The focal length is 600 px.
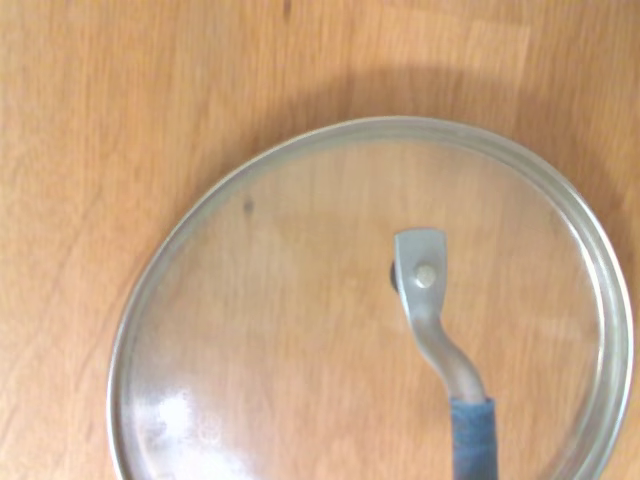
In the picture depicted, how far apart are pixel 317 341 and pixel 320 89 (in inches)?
3.50

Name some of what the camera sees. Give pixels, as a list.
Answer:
- looped metal handle (432, 311)

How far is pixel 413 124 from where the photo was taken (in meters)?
0.204

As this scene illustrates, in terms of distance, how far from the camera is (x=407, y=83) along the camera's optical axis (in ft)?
0.662

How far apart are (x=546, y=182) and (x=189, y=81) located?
13.0 cm

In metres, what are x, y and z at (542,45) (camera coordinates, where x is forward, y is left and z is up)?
(0.208, -0.074, 0.068)

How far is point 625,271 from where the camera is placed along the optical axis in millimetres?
239

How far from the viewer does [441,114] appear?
208 mm

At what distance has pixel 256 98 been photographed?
0.627 ft

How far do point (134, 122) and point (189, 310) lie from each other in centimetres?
6.5

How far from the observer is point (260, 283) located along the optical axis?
0.209m

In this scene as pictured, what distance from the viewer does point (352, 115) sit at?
20.2 cm

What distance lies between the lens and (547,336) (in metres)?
0.238

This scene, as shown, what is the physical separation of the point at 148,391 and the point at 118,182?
7.3 cm

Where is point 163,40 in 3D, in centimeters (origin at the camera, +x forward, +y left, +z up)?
(18.4, 5.0, 6.2)
